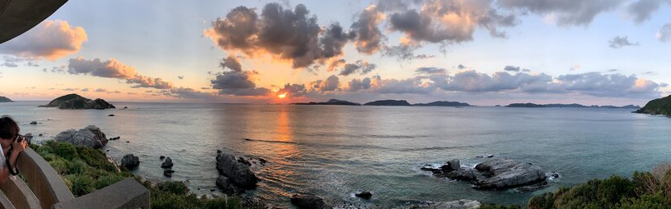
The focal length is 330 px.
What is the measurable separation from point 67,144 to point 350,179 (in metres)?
20.6

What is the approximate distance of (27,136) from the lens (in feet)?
143

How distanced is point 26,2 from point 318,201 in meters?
18.5

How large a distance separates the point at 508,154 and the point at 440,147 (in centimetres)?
896

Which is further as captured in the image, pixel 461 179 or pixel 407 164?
pixel 407 164

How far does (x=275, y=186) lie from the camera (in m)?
26.6

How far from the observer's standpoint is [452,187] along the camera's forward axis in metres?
26.0

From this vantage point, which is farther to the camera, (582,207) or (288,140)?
(288,140)

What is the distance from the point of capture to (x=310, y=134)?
64661mm

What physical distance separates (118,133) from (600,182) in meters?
70.0

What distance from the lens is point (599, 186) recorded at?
9.31 metres

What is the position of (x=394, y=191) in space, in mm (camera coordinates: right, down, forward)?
(4602, 6678, 25416)

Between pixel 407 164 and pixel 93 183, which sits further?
pixel 407 164

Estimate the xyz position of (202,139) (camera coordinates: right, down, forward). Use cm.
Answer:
(-2175, 570, 5437)

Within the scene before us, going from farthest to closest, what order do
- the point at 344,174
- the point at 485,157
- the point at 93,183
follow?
the point at 485,157
the point at 344,174
the point at 93,183

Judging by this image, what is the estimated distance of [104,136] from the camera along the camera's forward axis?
48.0 meters

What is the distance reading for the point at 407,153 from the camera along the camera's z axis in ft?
139

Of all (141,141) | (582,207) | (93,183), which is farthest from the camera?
(141,141)

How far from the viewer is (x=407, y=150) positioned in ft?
148

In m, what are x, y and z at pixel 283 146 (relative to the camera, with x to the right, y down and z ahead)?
(-7.61, 6.20, 48.40)

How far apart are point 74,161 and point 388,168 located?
985 inches

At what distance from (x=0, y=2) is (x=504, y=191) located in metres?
27.8

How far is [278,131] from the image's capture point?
70.5 m
